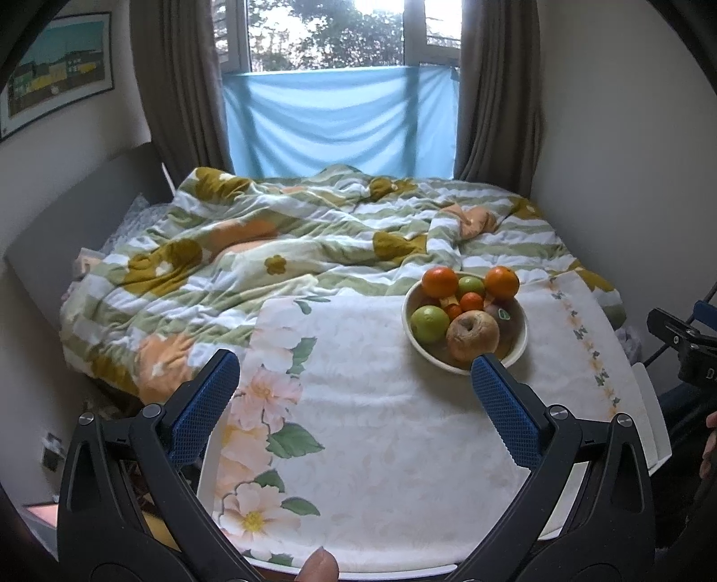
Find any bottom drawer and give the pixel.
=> This photo doesn't show any bottom drawer.
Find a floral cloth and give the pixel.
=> (381, 425)
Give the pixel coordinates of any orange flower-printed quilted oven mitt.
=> The camera can't see the orange flower-printed quilted oven mitt from here.
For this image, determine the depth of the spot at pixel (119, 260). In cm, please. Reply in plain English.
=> The spot at pixel (119, 260) appears at a camera distance of 68.4 cm.
